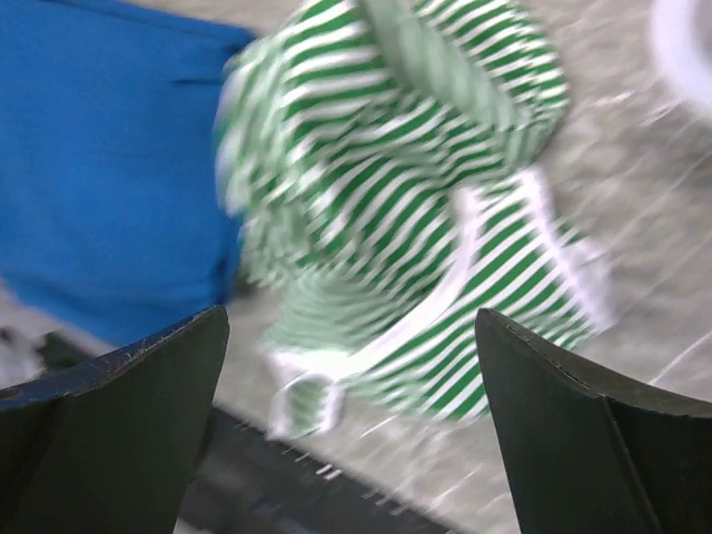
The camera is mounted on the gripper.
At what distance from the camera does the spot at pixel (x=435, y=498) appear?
0.323 m.
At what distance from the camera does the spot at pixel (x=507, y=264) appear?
0.242 m.
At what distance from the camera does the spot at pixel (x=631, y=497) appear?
0.064 m.
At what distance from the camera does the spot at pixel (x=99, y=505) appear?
0.081 m.
